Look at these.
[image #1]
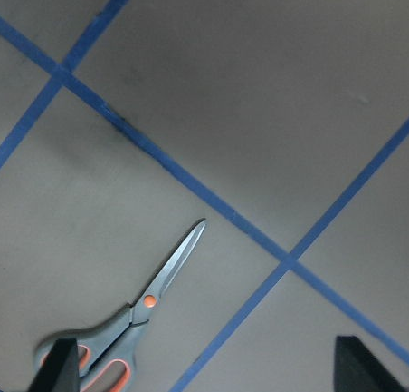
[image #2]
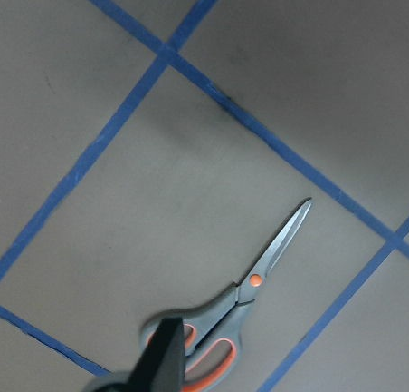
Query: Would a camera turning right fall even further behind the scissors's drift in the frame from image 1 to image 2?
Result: no
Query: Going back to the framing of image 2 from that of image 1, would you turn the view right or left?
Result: left
